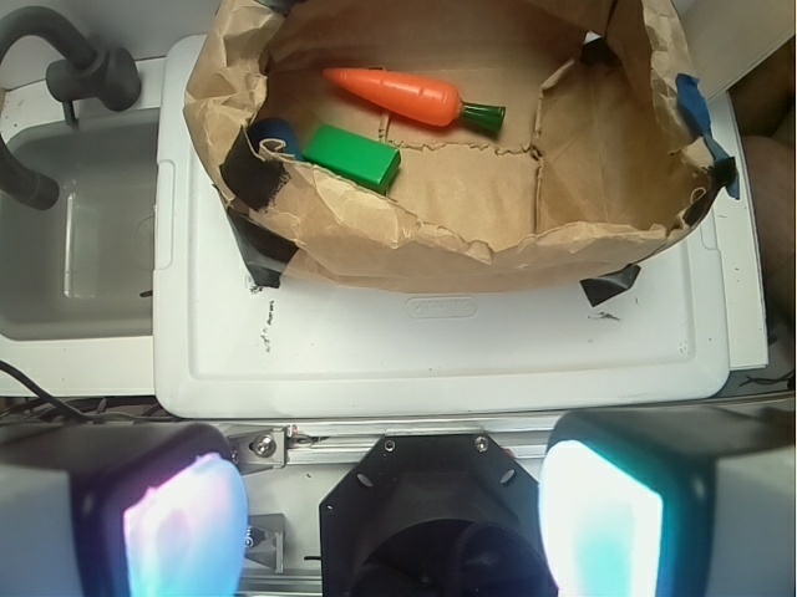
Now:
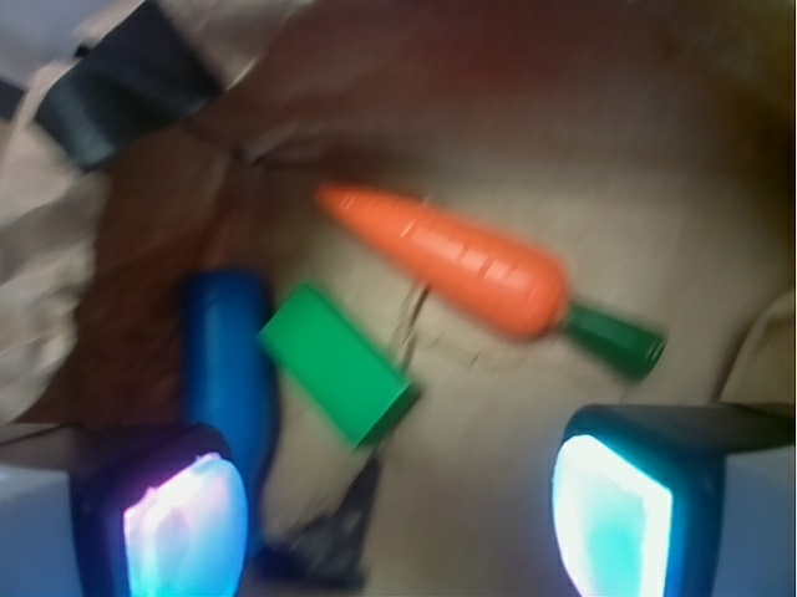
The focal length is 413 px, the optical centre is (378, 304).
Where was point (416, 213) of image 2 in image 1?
[382, 73]
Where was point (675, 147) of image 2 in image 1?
[490, 37]
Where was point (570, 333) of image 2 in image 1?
[465, 122]
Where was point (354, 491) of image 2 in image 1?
hidden
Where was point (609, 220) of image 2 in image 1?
[469, 75]
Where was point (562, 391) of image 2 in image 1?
[467, 152]
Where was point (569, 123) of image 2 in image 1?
[442, 32]
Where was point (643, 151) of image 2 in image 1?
[477, 41]
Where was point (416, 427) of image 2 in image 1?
[400, 189]
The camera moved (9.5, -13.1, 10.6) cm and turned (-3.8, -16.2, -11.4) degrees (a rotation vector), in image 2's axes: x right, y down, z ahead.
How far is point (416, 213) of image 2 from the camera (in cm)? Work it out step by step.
Match in image 1: (382, 73)
Lens distortion: small
Corrected for the turn = (382, 73) rotated by (3.8, 16.2, 11.4) degrees = (559, 38)
Shift in y = 38 − 213 = -175 px
Pixels from centre = 38 − 304 = -266 px
Depth = (focal length × move down − pixels from centre × move ahead) ÷ shift = (413 × (-13.1) − (-266) × 10.6) ÷ (-175) = (-5410.3 − (-2819.6)) ÷ (-175) = -2590.7 ÷ (-175) = 14.8 cm
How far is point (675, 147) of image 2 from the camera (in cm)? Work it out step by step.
Match in image 1: (490, 37)
Lens distortion: too large to triangulate
Estimated depth ≈ 13.0 cm
